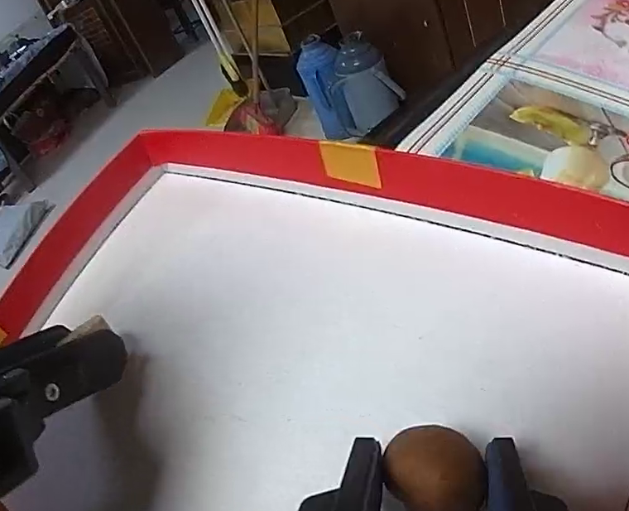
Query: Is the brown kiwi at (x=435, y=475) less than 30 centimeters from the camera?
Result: yes
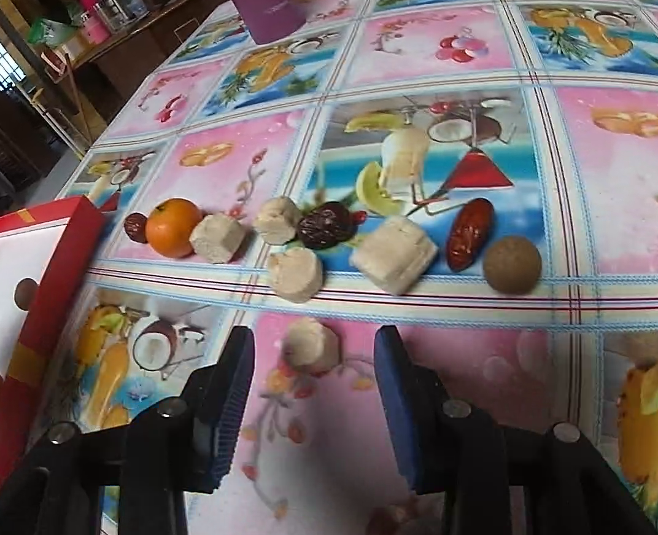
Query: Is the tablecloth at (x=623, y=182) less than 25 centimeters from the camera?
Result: yes
